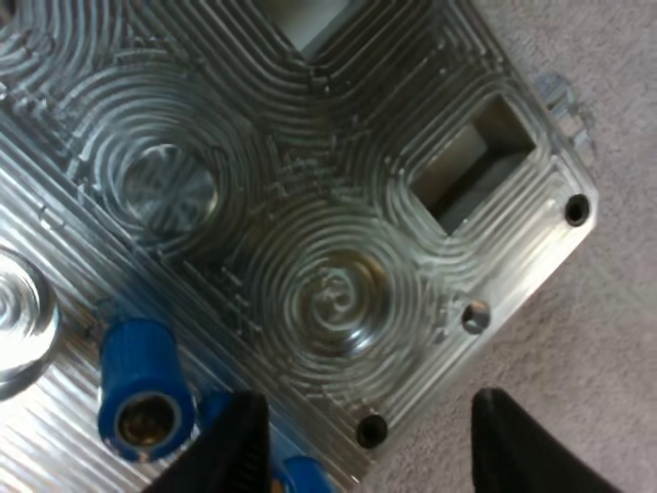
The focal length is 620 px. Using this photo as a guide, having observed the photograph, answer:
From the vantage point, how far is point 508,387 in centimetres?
27.2

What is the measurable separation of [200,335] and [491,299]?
0.089 meters

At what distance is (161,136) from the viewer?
0.487ft

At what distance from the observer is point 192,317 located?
16.3 centimetres

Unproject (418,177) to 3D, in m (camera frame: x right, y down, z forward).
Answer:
(0.023, -0.023, 0.178)

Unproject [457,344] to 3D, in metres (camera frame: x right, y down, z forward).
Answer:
(0.037, 0.027, 0.193)

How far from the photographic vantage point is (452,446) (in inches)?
10.42

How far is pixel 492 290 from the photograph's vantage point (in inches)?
7.62

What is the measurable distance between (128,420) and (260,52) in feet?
0.298

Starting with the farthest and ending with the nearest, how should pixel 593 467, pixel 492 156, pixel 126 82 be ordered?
pixel 593 467 > pixel 492 156 > pixel 126 82

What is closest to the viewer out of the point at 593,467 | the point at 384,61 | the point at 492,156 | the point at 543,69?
the point at 384,61

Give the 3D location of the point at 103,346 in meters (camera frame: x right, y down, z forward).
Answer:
(-0.058, 0.022, 0.156)

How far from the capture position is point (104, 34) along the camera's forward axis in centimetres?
14.1

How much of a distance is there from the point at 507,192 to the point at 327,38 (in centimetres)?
7.1

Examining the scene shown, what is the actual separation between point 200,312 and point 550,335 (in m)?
0.169

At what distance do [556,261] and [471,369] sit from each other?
0.254 feet

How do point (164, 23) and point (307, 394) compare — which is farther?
point (307, 394)

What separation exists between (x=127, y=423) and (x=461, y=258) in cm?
10.4

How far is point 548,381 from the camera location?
0.276m

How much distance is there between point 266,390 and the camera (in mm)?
174

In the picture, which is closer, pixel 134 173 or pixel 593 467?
pixel 134 173

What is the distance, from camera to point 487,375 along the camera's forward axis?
265 mm

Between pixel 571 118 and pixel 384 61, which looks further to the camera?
pixel 571 118
